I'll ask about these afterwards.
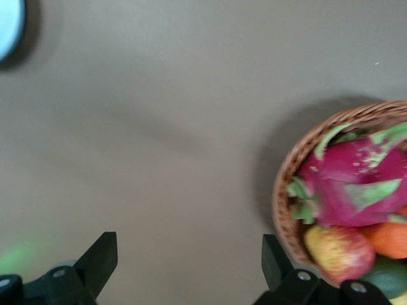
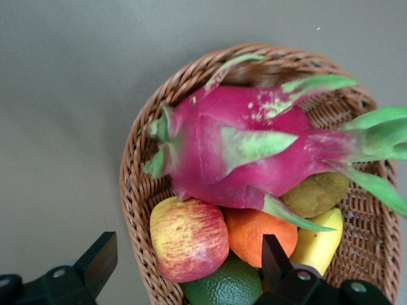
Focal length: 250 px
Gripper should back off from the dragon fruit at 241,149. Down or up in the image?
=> down
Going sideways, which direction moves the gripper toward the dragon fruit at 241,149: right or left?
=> right
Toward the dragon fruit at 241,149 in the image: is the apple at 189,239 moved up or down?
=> up
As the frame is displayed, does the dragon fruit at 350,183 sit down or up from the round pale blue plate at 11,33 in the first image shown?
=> down
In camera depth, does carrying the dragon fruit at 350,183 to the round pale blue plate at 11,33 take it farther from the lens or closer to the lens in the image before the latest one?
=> farther
